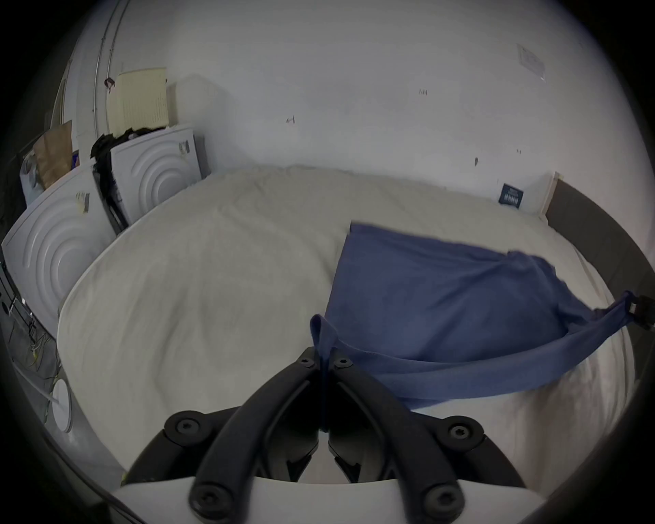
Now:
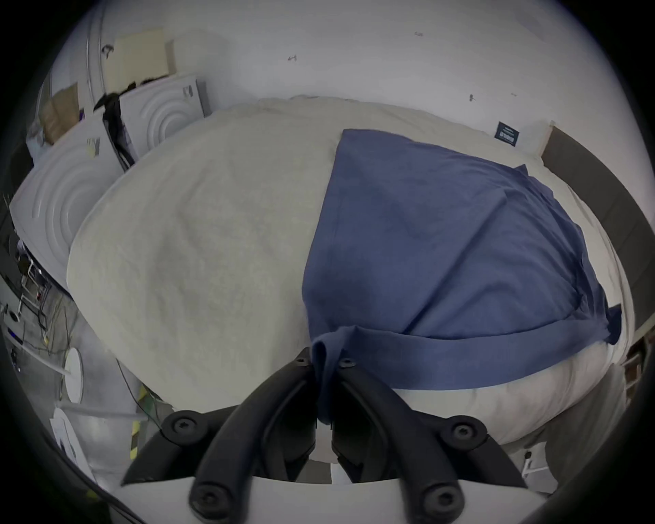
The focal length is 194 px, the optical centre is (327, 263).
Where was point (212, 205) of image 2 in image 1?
[184, 386]
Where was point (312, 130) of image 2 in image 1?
[298, 252]
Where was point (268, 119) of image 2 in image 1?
[254, 215]
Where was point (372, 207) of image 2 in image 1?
hidden
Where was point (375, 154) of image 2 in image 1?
[371, 314]
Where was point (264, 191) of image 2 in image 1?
[235, 384]
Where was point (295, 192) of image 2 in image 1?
hidden
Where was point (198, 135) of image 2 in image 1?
[181, 219]
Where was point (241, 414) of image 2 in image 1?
on the gripper
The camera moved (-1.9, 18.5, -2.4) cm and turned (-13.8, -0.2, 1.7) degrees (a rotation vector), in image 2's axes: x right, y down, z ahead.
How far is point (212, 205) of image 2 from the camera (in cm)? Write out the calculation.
In image 1: (184, 386)
Lens distortion: too large to triangulate
Depth by eye ≈ 21.6 cm
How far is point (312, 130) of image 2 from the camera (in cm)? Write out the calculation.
In image 1: (298, 252)
Lens distortion: too large to triangulate
Depth by eye ≈ 35.4 cm
